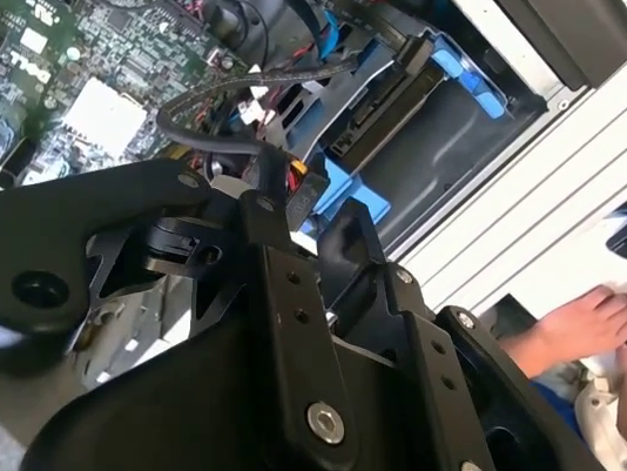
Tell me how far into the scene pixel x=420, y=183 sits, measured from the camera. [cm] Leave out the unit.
26.3
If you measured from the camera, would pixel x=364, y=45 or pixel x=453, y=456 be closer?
pixel x=453, y=456
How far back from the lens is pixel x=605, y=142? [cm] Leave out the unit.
42.8
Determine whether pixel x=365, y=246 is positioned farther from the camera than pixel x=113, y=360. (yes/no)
No.
